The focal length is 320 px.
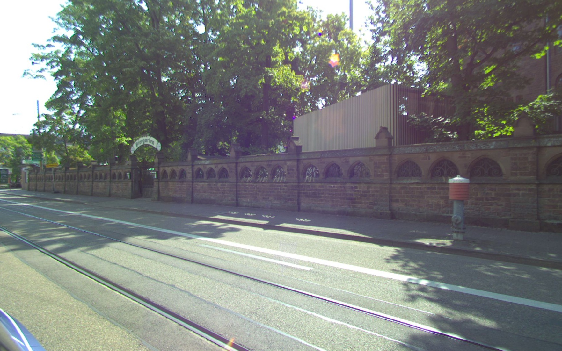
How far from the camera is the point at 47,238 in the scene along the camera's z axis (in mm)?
7777

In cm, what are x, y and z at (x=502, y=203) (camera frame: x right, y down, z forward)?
(550, 68, 804)

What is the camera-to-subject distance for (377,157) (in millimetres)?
10044

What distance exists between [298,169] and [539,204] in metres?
7.07

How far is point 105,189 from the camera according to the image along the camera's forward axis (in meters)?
24.0

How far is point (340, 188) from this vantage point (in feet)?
36.0

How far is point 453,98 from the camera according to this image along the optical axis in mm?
12810

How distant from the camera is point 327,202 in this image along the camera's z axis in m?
11.3

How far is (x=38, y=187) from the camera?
3648cm

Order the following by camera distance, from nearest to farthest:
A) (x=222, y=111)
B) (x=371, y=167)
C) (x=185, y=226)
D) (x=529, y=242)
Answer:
(x=529, y=242) → (x=185, y=226) → (x=371, y=167) → (x=222, y=111)

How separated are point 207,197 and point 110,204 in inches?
304

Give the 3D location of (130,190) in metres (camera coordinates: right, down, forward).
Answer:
(-10.08, 0.99, 21.07)

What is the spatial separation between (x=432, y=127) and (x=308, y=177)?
4.76m

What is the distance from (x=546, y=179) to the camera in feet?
25.1

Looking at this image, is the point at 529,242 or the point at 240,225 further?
the point at 240,225

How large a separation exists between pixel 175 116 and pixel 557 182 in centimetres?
2090

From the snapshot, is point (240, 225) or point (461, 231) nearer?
point (461, 231)

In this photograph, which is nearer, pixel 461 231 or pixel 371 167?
pixel 461 231

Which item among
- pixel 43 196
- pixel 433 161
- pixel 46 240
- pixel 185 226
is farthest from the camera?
pixel 43 196

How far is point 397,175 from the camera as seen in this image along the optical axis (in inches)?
386

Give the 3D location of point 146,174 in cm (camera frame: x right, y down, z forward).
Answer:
(-929, -9, 2169)

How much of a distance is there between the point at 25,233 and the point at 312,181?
888 centimetres

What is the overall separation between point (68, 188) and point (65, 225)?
77.3ft
